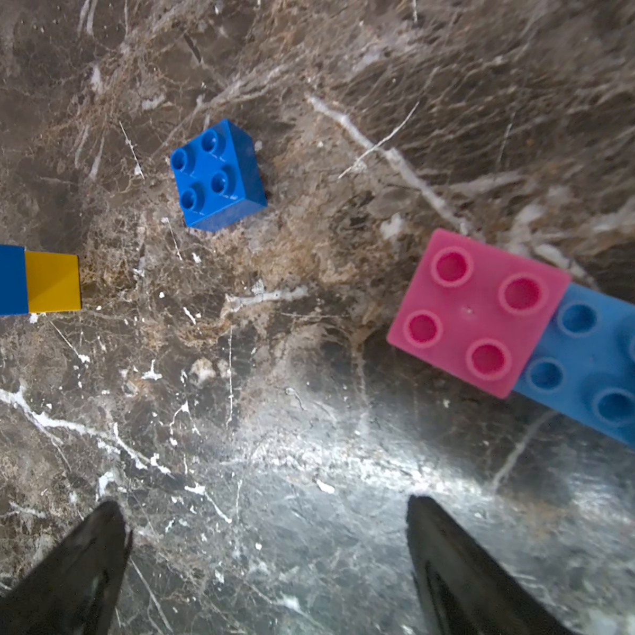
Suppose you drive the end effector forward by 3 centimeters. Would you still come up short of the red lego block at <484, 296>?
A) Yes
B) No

B) No

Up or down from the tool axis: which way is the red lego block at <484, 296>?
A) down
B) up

B) up

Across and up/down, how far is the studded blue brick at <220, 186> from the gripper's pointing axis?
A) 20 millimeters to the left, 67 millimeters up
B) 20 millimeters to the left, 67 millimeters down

A) 20 millimeters to the left, 67 millimeters up

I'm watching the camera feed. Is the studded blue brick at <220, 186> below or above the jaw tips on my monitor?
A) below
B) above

B) above

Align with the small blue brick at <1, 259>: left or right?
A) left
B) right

A) left

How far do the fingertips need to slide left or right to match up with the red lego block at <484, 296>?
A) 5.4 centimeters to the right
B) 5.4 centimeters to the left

A) 5.4 centimeters to the right

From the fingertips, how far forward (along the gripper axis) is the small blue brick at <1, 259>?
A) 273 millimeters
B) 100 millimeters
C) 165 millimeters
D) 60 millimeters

B) 100 millimeters

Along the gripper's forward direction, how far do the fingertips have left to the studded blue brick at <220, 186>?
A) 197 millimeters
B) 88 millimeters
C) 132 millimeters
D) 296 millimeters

B) 88 millimeters

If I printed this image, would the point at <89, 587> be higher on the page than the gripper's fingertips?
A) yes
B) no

B) no

